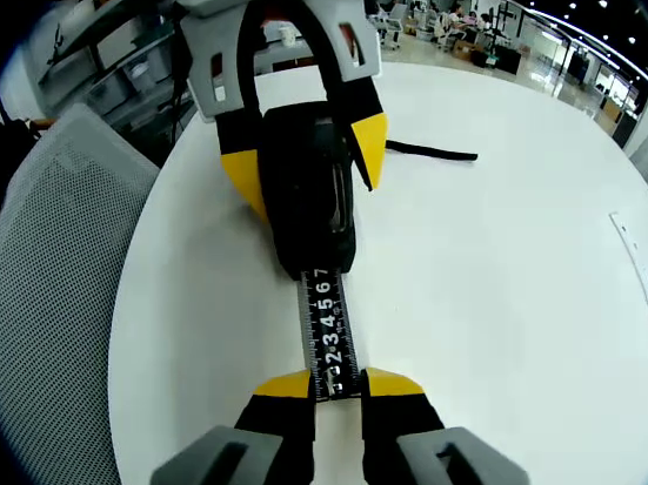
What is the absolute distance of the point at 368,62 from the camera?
10.2 centimetres

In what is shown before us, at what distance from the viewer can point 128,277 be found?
0.171m

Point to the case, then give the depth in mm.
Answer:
(308, 193), 116 mm

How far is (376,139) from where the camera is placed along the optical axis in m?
0.128

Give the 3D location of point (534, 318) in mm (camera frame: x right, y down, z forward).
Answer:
(146, 52, 121)

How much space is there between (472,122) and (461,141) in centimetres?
6.6

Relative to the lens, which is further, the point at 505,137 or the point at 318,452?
the point at 505,137

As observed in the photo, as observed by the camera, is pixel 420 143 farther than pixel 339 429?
Yes

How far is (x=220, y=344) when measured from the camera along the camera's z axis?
13.7 centimetres

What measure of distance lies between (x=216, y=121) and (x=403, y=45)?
4927 millimetres

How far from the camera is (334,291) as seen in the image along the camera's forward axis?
13.6 centimetres

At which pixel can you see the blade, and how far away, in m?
[325, 325], 0.126 m

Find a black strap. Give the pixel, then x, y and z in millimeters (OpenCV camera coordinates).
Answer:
[429,150], at (100, -90, 213)

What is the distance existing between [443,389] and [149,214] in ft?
0.953

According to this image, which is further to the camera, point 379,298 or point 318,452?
point 379,298

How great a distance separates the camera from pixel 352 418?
108 mm

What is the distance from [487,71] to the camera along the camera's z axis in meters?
2.685

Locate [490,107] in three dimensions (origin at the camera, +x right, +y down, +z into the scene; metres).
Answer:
(0.265, -0.227, 0.293)

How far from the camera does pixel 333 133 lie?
0.109 meters

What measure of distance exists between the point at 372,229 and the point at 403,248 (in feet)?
0.086
